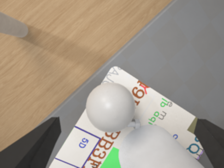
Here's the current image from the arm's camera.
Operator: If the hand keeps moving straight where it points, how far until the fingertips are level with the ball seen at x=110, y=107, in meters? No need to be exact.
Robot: Approximately 0.03 m.
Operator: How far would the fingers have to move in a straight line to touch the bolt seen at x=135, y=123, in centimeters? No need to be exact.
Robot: Approximately 10 cm.
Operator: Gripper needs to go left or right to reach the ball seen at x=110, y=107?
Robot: Left.
